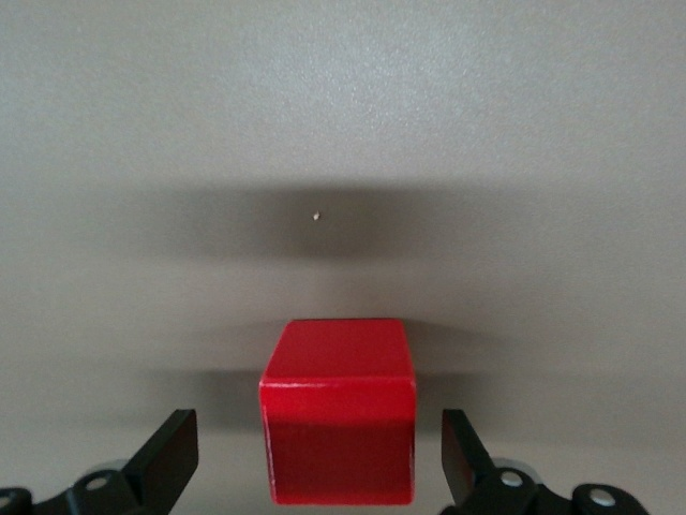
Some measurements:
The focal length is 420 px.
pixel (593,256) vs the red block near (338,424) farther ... Pixel (593,256).
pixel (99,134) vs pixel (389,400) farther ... Pixel (99,134).
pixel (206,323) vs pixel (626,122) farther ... Pixel (206,323).
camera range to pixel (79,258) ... 169 millimetres.
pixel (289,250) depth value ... 165 millimetres.
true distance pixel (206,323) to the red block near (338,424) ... 75 millimetres.
